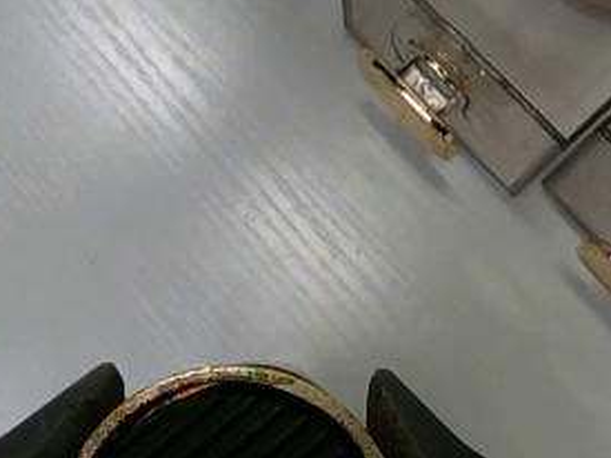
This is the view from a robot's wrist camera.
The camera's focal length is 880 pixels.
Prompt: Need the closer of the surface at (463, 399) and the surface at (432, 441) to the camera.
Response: the surface at (432, 441)

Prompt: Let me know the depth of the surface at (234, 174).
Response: 285 millimeters

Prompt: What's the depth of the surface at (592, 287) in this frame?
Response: 276 millimeters

